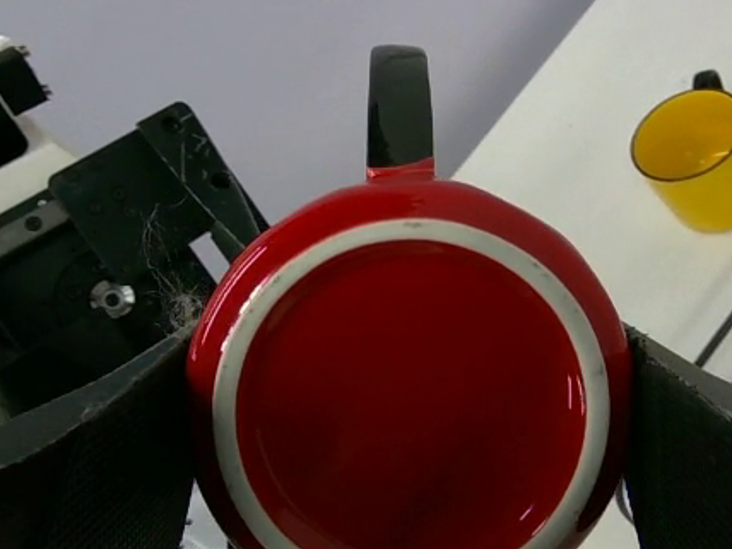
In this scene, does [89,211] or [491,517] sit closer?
[491,517]

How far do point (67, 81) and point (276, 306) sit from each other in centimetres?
61.7

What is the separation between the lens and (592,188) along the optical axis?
0.64 m

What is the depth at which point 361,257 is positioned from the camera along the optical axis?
11.2 centimetres

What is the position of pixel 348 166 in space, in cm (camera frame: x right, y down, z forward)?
(-2.1, -12.9, 80.1)

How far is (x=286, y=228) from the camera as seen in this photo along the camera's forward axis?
0.375ft

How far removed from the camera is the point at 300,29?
704mm

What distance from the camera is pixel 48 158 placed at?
0.872ft

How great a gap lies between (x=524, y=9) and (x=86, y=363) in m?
0.73

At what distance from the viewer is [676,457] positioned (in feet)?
0.34

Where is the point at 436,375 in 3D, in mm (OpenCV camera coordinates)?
(12, 17, 114)

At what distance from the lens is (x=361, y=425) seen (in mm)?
116

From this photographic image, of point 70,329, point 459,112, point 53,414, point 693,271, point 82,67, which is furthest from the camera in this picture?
point 459,112

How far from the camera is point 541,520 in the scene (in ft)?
0.37

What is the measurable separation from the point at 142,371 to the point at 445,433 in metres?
0.05

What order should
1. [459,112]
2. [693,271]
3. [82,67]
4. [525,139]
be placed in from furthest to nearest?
[459,112] > [525,139] > [82,67] > [693,271]

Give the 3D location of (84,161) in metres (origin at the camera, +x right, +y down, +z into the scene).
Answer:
(-0.102, -0.041, 0.249)

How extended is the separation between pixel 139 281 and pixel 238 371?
148mm

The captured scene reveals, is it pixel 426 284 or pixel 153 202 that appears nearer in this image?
pixel 426 284

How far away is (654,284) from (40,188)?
1.518 ft

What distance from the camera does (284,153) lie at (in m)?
0.76

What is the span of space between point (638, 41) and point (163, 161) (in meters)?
0.61
